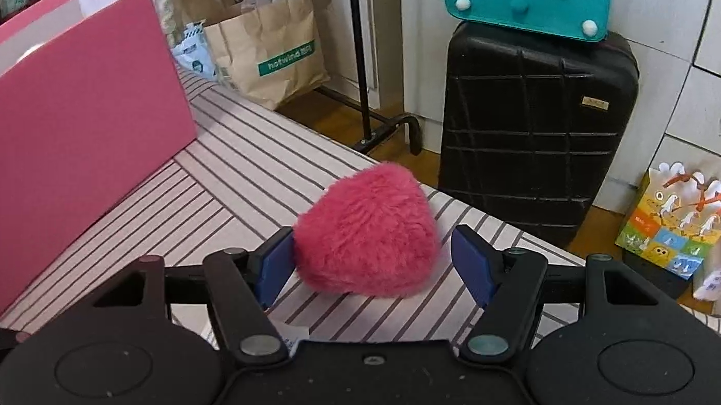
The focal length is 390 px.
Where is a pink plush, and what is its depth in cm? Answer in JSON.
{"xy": [368, 238], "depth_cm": 14.1}
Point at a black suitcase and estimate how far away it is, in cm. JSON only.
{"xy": [537, 110], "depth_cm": 62.2}
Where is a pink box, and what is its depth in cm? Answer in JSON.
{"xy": [69, 122], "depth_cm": 15.8}
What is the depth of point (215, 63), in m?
1.007
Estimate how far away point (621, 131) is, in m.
0.569
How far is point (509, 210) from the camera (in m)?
0.789
